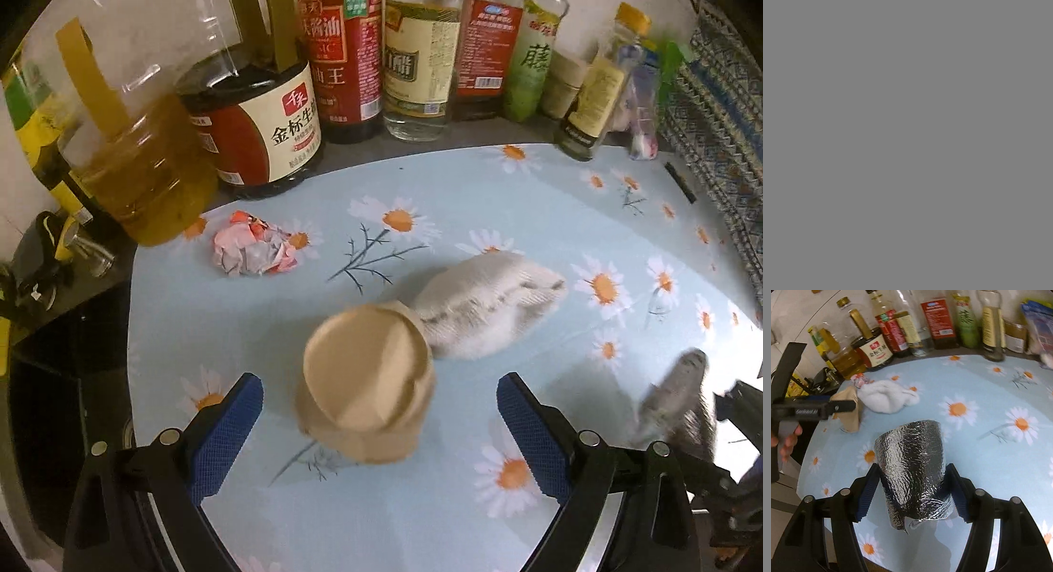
- Is the spot at (965, 534) nearer than 50 mm to the camera or not? Reply YES or NO.
- NO
- Distance of the silver foil cup @ (913, 470) from the lens, in mm?
- 90 mm
- How far from the silver foil cup @ (913, 470) is the spot at (938, 366), in mm?
- 251 mm
- For this image, determine the depth of the spot at (915, 537). Measure in mm.
- 124 mm
- How far does the spot at (965, 534) sit from the spot at (831, 360), in mm?
- 533 mm
- From the spot at (945, 347), how far is the spot at (917, 528), in mm?
- 386 mm
